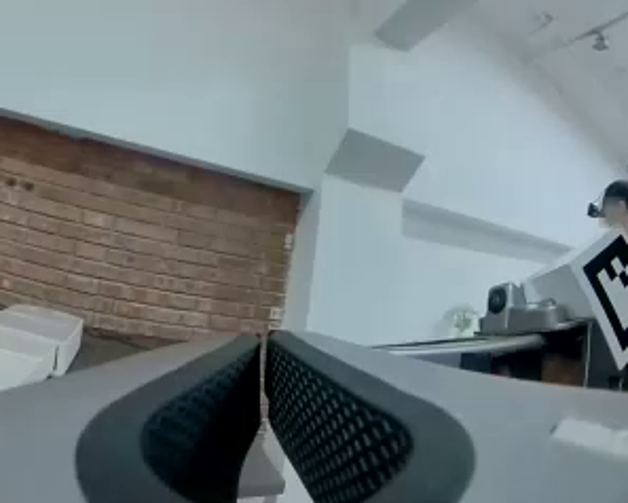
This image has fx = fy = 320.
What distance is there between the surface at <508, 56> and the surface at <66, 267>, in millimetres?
3315 millimetres.
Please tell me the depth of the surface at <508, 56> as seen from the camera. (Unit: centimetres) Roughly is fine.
221 centimetres.
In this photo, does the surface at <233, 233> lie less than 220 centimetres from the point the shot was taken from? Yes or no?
Yes.
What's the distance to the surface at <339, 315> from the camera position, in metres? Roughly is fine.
1.28 metres.
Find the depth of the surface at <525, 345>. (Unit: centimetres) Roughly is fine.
17 centimetres.
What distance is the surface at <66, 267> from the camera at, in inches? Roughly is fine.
38 inches.
